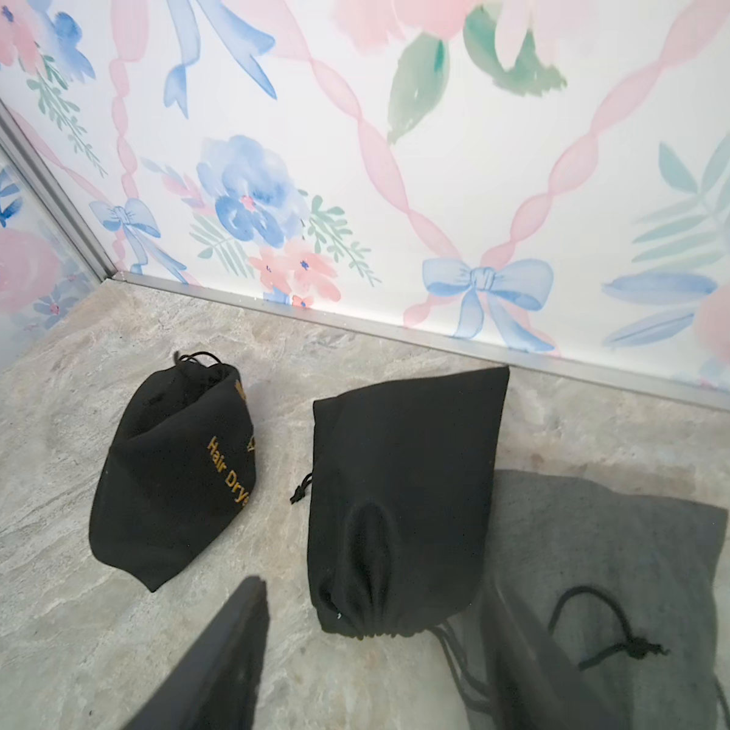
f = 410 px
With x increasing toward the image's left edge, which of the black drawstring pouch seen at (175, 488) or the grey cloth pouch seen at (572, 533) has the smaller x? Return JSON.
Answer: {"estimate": "the grey cloth pouch"}
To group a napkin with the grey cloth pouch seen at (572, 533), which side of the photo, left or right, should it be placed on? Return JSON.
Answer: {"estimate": "right"}
